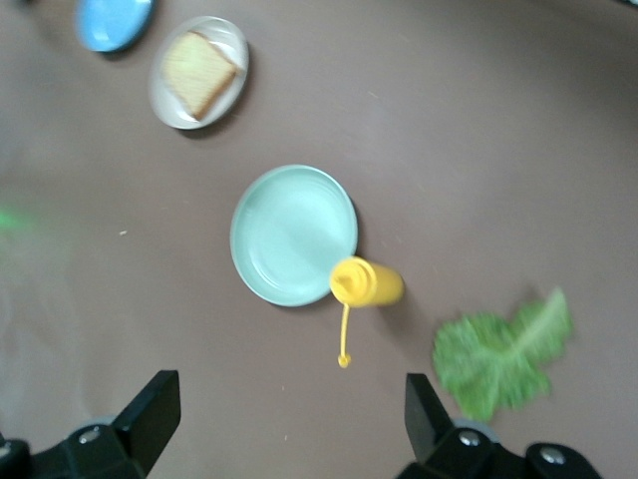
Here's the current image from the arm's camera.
fingertip distance (the lettuce at <504, 355>) (inches)	13.4
